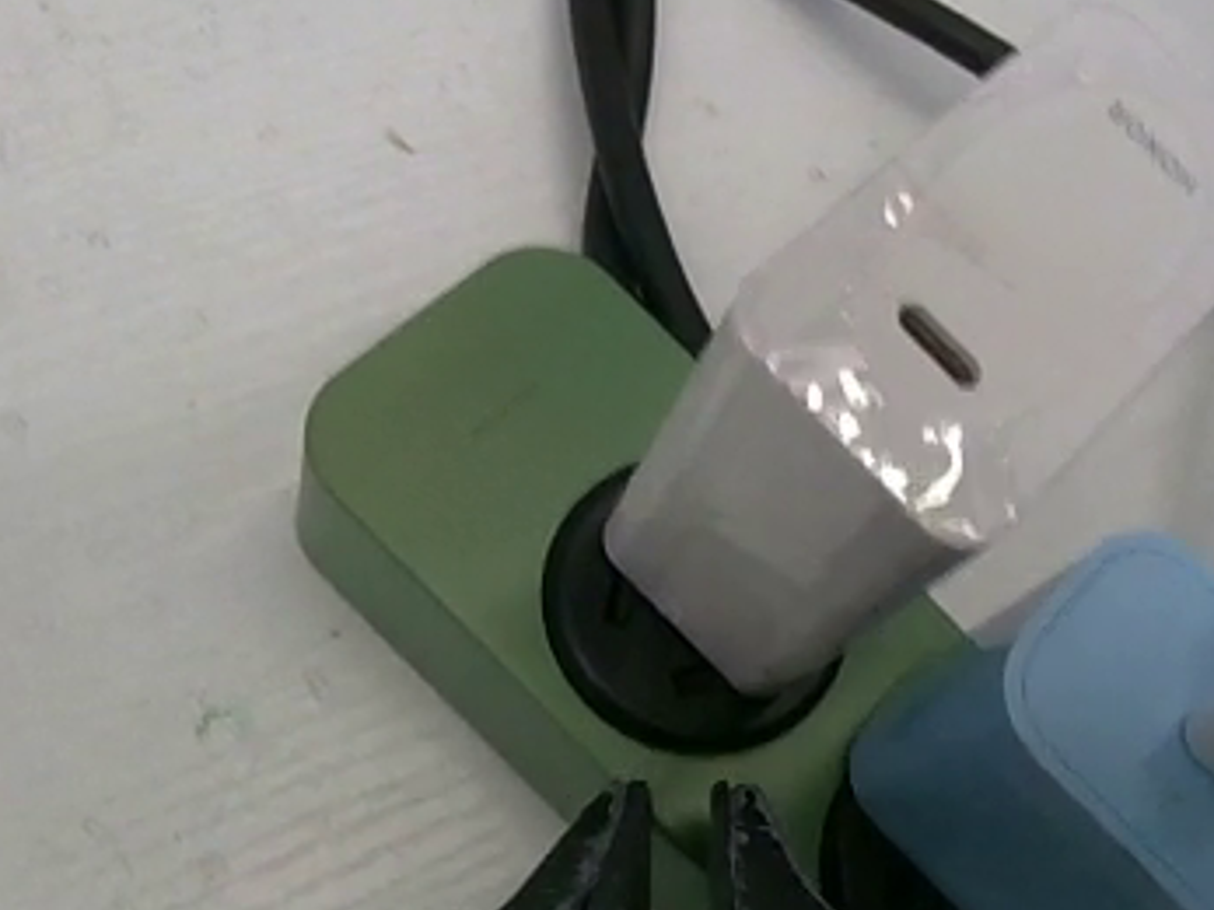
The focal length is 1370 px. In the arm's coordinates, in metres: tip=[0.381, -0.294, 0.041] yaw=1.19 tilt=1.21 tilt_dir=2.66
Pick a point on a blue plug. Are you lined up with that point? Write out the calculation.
Blue plug: pixel (1142, 782)
Where the gripper would land if it went straight down: (677, 816)
Offset right in the picture ≈ 0.032 m
Offset up in the picture ≈ -0.004 m
Picture right, in the arm's axes = (cos(yaw), sin(yaw)) = (cos(1.19), sin(1.19)) = (0.372, 0.928)
Picture up, in the arm's axes = (-sin(yaw), cos(yaw)) = (-0.928, 0.372)
Move = offset right * picture right + offset up * picture up = 0.032 * (0.372, 0.928) + (-0.004) * (-0.928, 0.372) = (0.016, 0.028) m
Target = tip + move = (0.381, -0.294) + (0.016, 0.028) = (0.397, -0.266) m
Length of the move = sqrt(0.016^2 + 0.028^2) = 0.032 m
Lined up (within 0.02 m)? 0.032 >= 0.02, so no
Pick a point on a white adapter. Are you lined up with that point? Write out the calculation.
White adapter: pixel (932, 365)
Where the gripper would land if it went straight down: (677, 816)
Offset right in the picture ≈ 0.007 m
Offset up in the picture ≈ 0.026 m
Picture right, in the arm's axes = (cos(yaw), sin(yaw)) = (cos(1.19), sin(1.19)) = (0.372, 0.928)
Picture up, in the arm's axes = (-sin(yaw), cos(yaw)) = (-0.928, 0.372)
Move = offset right * picture right + offset up * picture up = 0.007 * (0.372, 0.928) + 0.026 * (-0.928, 0.372) = (-0.022, 0.016) m
Target = tip + move = (0.381, -0.294) + (-0.022, 0.016) = (0.359, -0.278) m
Length of the move = sqrt((-0.022)^2 + 0.016^2) = 0.027 m
Lined up (within 0.02 m)? 0.027 >= 0.02, so no
